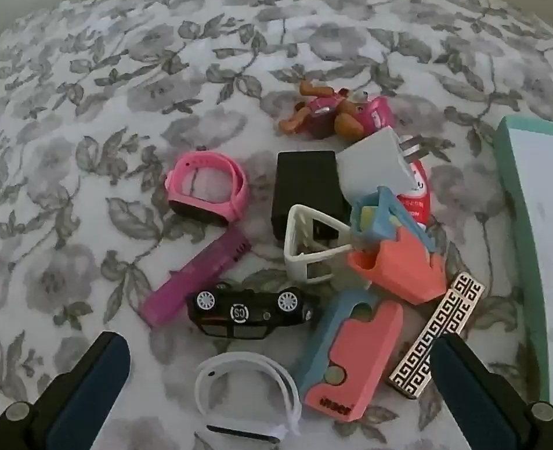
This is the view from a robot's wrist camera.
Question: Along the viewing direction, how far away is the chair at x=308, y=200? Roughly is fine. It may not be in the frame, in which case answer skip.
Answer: skip

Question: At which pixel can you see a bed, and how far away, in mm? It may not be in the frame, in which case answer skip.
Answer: x=46, y=195, 269 millimeters

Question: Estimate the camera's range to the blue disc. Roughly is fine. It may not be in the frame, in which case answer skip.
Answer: skip

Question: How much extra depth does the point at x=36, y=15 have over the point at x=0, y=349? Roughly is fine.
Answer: About 291 millimeters.

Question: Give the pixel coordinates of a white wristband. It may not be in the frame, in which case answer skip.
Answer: x=247, y=392

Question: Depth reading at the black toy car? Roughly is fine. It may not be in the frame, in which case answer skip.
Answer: About 178 millimeters.

